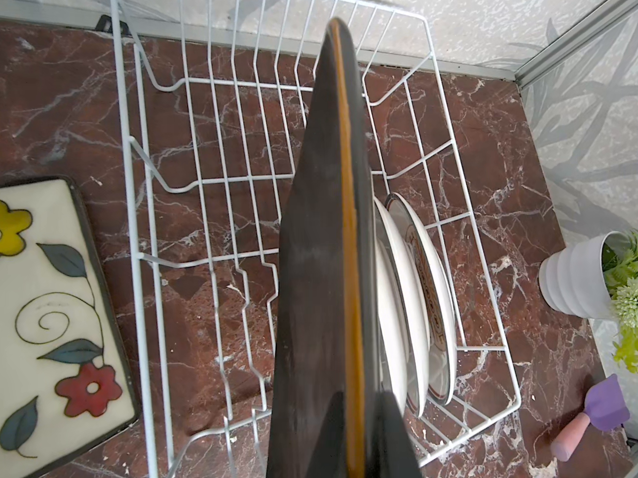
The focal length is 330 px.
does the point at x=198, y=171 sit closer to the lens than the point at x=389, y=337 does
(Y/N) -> N
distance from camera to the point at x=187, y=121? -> 0.396 meters
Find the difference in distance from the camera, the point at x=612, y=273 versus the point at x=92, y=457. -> 0.110 meters
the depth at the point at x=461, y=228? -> 0.503 meters
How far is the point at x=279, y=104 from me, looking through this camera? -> 0.437 meters
